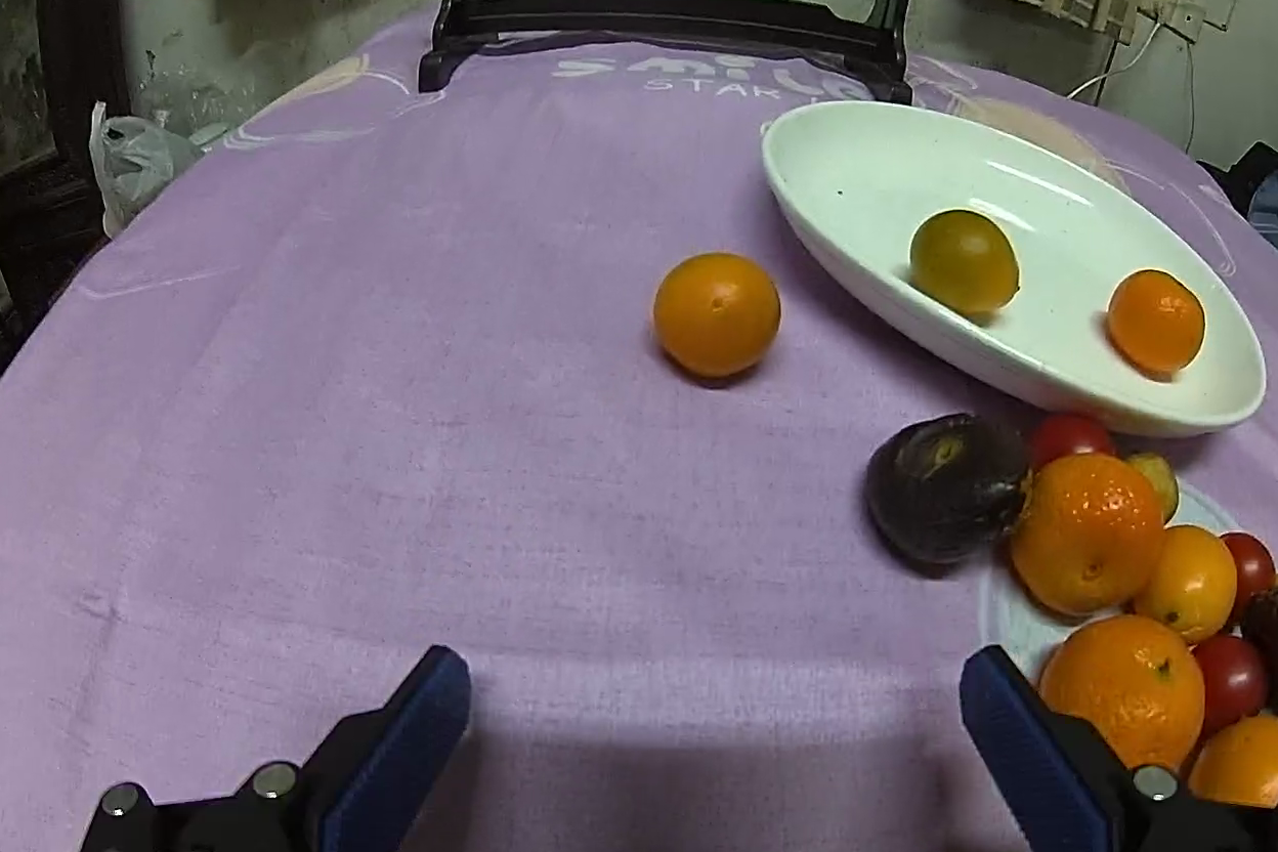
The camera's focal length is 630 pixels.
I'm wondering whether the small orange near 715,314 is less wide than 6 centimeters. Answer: yes
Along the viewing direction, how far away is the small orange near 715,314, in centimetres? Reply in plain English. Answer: About 17.2 centimeters from the camera.
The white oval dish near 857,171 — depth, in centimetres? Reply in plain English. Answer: About 28.6 centimeters from the camera.
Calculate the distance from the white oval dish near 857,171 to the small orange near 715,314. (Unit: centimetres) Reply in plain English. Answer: Looks like 17.3 centimeters.
